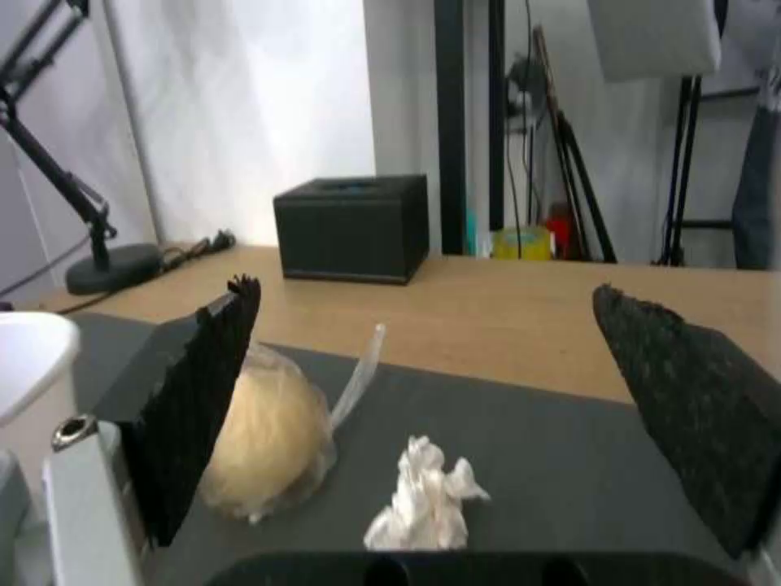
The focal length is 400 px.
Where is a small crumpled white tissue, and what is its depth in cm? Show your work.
Location: (425, 500)
Endpoints: (395, 491), (467, 526)
Apparent size = √((467 − 395)² + (526 − 491)²) = 80 px
Real size ≈ 4.2 cm
Distance = focal length × real size / apparent size = 400 × 4.2 / 80 = 21.0 cm
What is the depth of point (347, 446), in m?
0.306
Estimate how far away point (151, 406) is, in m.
0.076
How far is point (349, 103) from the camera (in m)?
0.614
